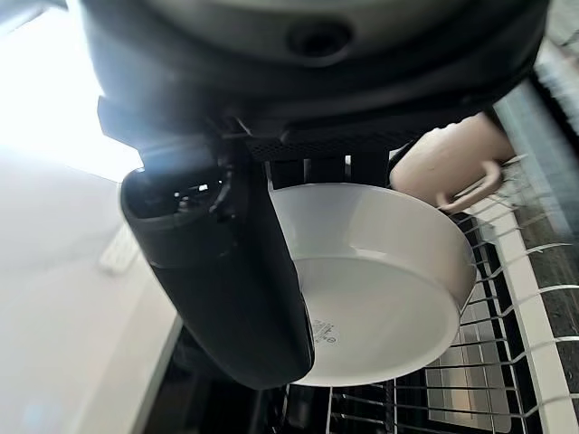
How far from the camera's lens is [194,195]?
6.3 centimetres

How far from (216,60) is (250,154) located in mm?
21

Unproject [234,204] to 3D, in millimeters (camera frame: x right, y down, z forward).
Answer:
(-12, -5, 60)

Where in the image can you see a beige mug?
[449, 167]

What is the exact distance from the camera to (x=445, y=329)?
126 mm

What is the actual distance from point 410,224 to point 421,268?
0.056ft

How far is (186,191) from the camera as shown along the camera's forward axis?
64 mm

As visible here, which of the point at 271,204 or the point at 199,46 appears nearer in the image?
the point at 199,46

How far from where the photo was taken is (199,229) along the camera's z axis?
0.061 m

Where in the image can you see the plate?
(379, 281)

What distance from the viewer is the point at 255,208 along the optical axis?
6.5cm

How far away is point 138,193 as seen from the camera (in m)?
0.063

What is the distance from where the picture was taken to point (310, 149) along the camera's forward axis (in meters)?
0.069

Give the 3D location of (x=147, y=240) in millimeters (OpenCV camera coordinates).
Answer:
(-32, 3, 62)

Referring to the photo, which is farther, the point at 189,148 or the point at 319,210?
the point at 319,210

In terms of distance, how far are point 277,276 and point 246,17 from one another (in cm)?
5.6

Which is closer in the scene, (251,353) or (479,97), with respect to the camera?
(479,97)

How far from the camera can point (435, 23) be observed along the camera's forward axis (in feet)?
0.136

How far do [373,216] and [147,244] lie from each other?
0.073 meters
